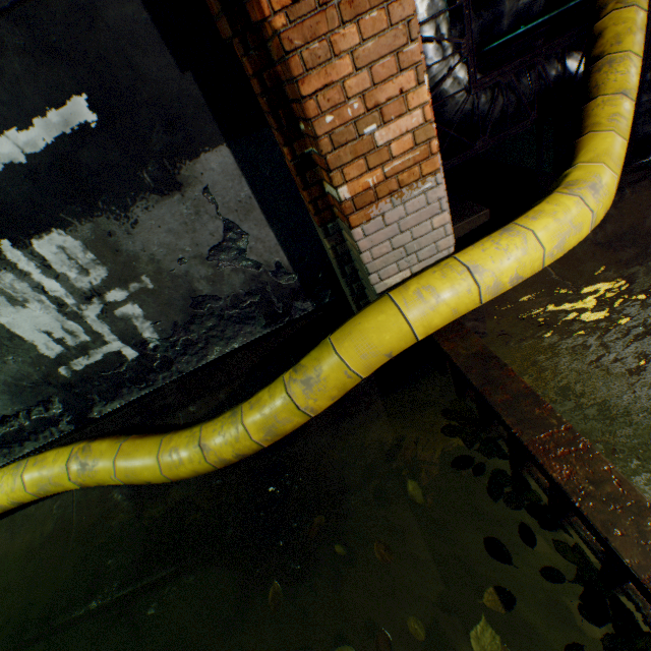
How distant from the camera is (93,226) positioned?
2.35 meters

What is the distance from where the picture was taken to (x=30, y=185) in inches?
83.4

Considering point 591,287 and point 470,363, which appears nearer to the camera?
point 470,363

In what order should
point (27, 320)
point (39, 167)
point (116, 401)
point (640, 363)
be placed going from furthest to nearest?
point (116, 401), point (27, 320), point (640, 363), point (39, 167)

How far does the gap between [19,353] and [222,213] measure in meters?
2.12

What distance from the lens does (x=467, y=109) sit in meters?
3.59

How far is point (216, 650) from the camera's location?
83.4 inches

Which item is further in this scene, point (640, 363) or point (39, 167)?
point (640, 363)

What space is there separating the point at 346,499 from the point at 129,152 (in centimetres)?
289

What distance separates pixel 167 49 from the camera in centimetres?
190

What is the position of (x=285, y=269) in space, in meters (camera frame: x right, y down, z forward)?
(-0.36, -0.50, 2.91)

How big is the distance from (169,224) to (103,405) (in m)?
2.05

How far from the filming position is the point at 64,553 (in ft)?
9.62

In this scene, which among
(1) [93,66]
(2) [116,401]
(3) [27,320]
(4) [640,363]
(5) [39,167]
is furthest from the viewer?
(2) [116,401]

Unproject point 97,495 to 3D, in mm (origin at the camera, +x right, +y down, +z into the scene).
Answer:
(-2206, 1646, 3145)

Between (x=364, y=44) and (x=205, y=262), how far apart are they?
6.03 feet

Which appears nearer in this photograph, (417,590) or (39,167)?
(417,590)

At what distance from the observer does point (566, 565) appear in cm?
178

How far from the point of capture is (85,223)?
2326mm

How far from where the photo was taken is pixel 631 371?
236 centimetres

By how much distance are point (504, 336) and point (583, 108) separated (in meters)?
2.18

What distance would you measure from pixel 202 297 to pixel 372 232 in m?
1.61

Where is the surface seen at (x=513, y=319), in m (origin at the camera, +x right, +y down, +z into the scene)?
(1.64, -0.05, 2.84)
